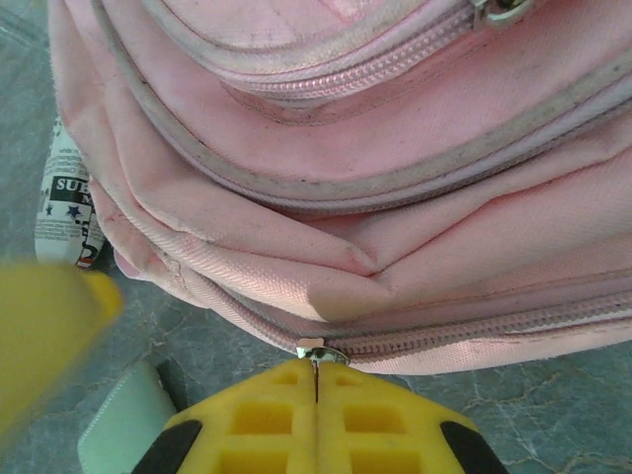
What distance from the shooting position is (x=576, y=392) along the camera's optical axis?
128 mm

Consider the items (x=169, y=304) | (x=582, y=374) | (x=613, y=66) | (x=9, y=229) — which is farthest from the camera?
(x=9, y=229)

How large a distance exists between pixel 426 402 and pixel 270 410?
0.03m

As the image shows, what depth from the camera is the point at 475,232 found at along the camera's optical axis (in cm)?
9.7

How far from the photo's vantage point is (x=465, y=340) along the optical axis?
0.10m

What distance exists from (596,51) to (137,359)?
252mm

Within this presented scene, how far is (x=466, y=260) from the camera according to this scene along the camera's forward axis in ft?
0.32

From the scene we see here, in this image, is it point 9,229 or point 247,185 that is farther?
point 9,229

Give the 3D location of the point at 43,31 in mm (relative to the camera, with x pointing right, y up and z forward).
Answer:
(-279, 205, 387)

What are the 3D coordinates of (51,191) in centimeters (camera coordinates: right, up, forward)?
(-17.0, 2.7, 24.3)

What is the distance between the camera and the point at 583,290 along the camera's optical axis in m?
0.10

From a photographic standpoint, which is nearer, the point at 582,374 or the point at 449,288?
the point at 449,288

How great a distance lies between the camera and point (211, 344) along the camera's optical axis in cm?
20.6

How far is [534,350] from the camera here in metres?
0.11

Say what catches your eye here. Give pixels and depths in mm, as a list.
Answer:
- bag (395, 197): 97 mm

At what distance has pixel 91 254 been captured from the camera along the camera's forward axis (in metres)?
0.25

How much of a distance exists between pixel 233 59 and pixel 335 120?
0.03 meters

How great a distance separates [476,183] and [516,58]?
29 millimetres
